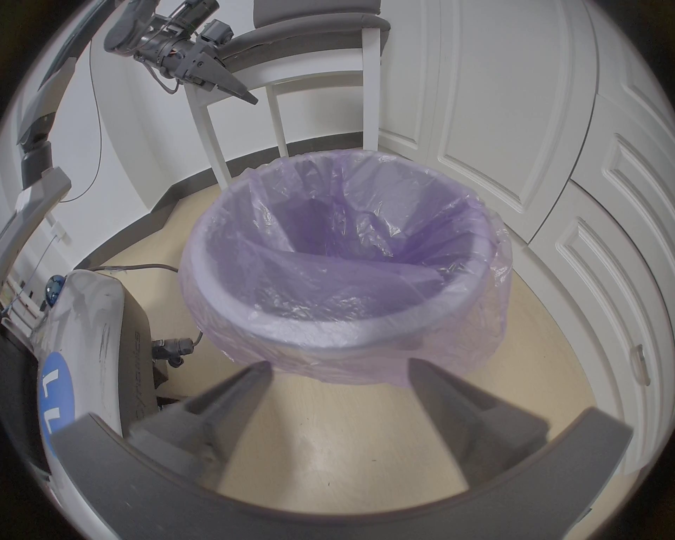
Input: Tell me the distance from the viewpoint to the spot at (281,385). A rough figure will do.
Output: 25 centimeters
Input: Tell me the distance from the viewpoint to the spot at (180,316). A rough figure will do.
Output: 33 centimeters
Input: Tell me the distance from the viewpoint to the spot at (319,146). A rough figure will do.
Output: 89 centimeters
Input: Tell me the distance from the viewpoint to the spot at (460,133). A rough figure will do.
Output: 36 centimeters
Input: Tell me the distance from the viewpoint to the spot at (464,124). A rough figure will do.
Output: 33 centimeters
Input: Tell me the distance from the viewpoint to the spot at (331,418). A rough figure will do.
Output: 22 centimeters
